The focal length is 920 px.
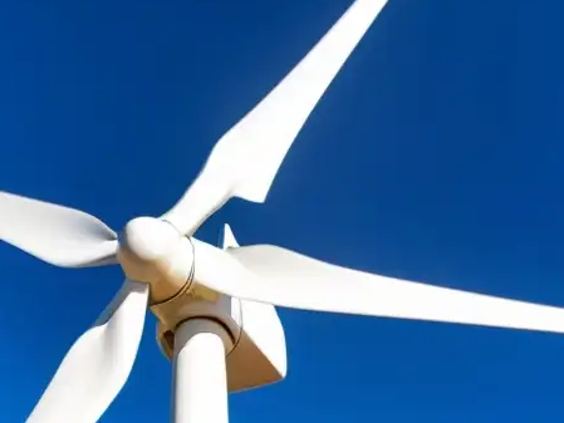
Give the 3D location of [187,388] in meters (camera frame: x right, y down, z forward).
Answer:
(-0.75, 1.42, 7.23)

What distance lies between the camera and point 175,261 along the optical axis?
7488 mm

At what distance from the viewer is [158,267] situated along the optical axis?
24.4ft

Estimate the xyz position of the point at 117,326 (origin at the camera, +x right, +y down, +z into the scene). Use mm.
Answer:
(-1368, 958, 7498)

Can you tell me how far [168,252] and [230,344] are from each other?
1.08 meters

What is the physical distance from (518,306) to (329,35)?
12.0ft

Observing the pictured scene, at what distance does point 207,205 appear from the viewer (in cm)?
849

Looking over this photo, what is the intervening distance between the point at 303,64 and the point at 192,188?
210 cm

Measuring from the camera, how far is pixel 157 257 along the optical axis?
24.3 feet

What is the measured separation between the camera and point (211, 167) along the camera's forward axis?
878cm

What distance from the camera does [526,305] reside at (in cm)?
785

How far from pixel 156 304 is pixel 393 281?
6.64 ft

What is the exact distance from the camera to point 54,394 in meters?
7.40

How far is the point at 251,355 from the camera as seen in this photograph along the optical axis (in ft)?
27.0

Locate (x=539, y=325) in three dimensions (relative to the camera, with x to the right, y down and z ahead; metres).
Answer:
(2.09, 0.95, 7.76)

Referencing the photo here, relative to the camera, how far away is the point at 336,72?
32.8 ft
